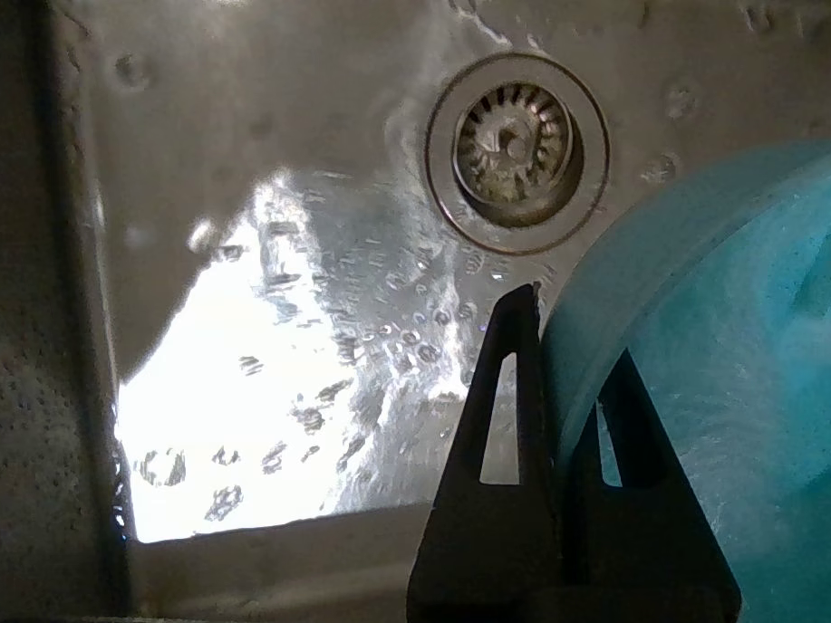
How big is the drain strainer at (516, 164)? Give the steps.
Physical size ≈ 11.3 cm
Edges: (516, 55), (516, 253)
Size in the image = 253 - 55 = 198 px
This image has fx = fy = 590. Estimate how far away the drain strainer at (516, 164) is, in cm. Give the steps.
Distance from the camera = focal length · physical size / size in the image = 590 · 11.3 / 198 = 33.7 cm
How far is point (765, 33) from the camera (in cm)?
38.0
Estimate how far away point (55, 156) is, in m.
0.27
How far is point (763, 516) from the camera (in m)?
0.16
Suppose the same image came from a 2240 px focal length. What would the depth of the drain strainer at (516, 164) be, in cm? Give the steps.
Distance from the camera = focal length · physical size / size in the image = 2240 · 11.3 / 198 = 127.8 cm
